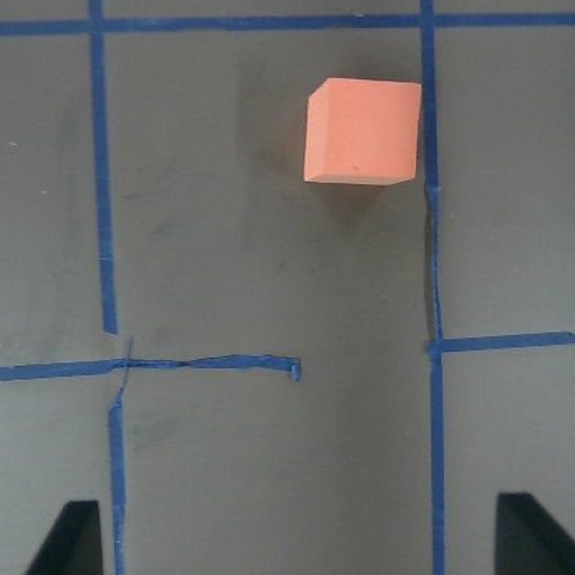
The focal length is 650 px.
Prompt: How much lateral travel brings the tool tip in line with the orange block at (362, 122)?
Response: The lateral offset of the orange block at (362, 122) from the gripper fingertips is 59 mm to the right.

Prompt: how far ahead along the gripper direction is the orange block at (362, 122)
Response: The remaining forward travel before the fingers are even with the orange block at (362, 122) is 261 mm.

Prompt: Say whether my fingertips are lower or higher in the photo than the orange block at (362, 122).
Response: The fingertips are lower in the photo.

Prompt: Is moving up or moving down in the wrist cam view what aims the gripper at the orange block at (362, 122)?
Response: From the wrist cam's viewpoint, getting the tool on the orange block at (362, 122) means going up.

